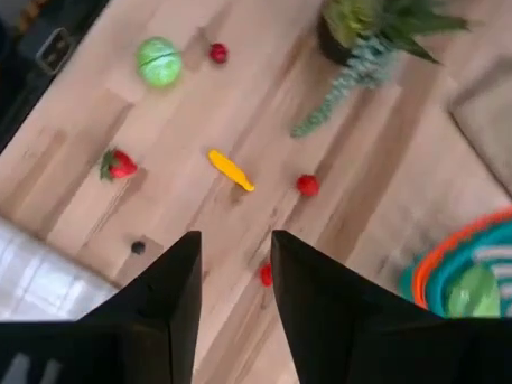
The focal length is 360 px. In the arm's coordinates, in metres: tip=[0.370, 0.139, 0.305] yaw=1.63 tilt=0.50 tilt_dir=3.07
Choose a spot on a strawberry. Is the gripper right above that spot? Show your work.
Strawberry: pixel (118, 167)
Going straight down, the gripper lands at: (197, 235)
Gap right in the image ~ -0.086 m
Gap up in the image ~ 0.072 m
Image right, in the arm's axes = (cos(yaw), sin(yaw)) = (cos(1.63), sin(1.63)) = (-0.059, 0.998)
Image up, in the arm's axes = (-sin(yaw), cos(yaw)) = (-0.998, -0.059)
Move = gap right * image right + gap up * image up = -0.086 * (-0.059, 0.998) + 0.072 * (-0.998, -0.059) = (-0.067, -0.090) m
Goal = tip + move = (0.370, 0.139) + (-0.067, -0.090) = (0.303, 0.049) m
Length of the move = sqrt((-0.067)**2 + (-0.090)**2) = 0.112 m
Lined up (within 0.02 m)? 0.112 >= 0.02, so no
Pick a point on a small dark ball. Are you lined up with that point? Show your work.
Small dark ball: pixel (138, 245)
Going straight down, the gripper lands at: (197, 235)
Gap right in the image ~ -0.066 m
Gap up in the image ~ -0.011 m
Image right, in the arm's axes = (cos(yaw), sin(yaw)) = (cos(1.63), sin(1.63)) = (-0.059, 0.998)
Image up, in the arm's axes = (-sin(yaw), cos(yaw)) = (-0.998, -0.059)
Move = gap right * image right + gap up * image up = -0.066 * (-0.059, 0.998) + (-0.011) * (-0.998, -0.059) = (0.015, -0.065) m
Goal = tip + move = (0.370, 0.139) + (0.015, -0.065) = (0.385, 0.074) m
Length of the move = sqrt(0.015**2 + (-0.065)**2) = 0.067 m
Lined up (within 0.02 m)? 0.067 >= 0.02, so no
